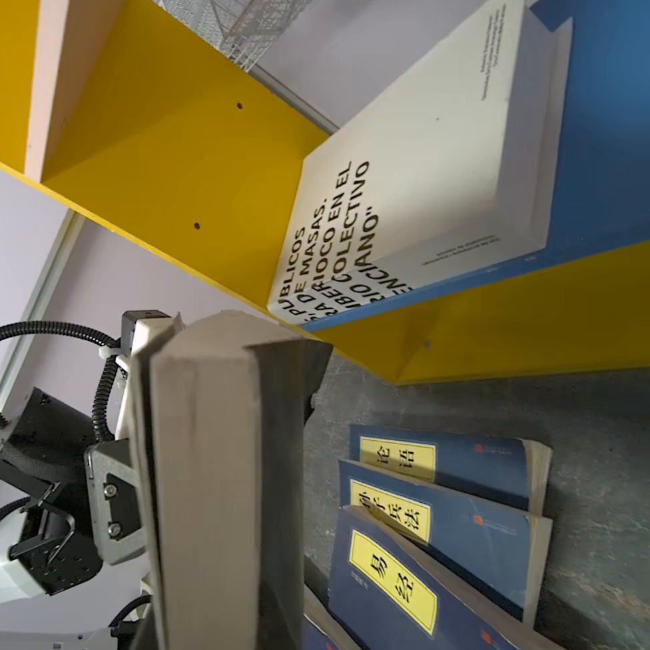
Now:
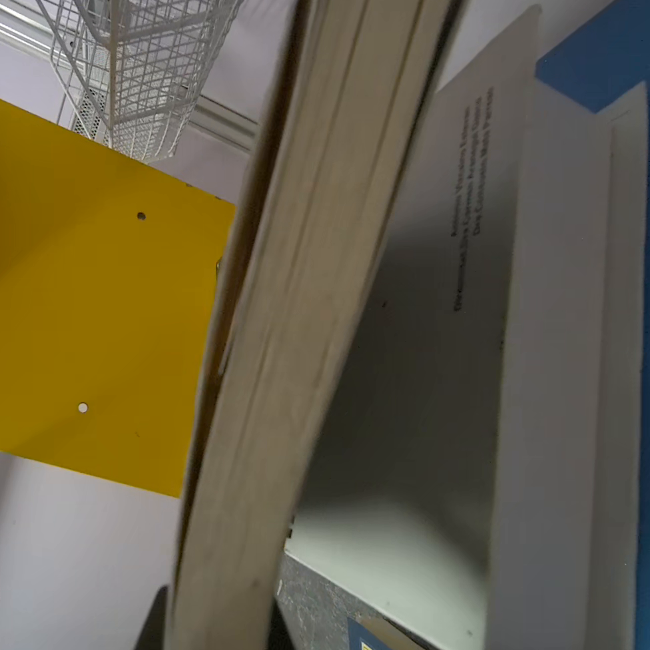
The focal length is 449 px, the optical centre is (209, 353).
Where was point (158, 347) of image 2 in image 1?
[247, 198]
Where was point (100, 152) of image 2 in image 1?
[215, 56]
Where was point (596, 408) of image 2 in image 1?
[541, 148]
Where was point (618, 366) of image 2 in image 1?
[551, 133]
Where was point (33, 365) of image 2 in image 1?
[167, 191]
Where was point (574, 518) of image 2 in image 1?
[529, 182]
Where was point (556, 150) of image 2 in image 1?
[531, 36]
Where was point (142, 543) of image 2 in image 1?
hidden
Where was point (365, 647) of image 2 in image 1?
[365, 438]
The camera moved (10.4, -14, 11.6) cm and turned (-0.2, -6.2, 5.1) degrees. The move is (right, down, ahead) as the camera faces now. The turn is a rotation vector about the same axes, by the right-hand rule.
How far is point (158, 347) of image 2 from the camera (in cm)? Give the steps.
Match in image 1: (247, 198)
Lens distortion: small, but non-square pixels can throw off triangulation
Depth by eye ≈ 30.3 cm
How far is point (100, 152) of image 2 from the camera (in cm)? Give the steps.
Match in image 1: (215, 56)
Lens distortion: small, but non-square pixels can throw off triangulation
Depth by eye ≈ 31.1 cm
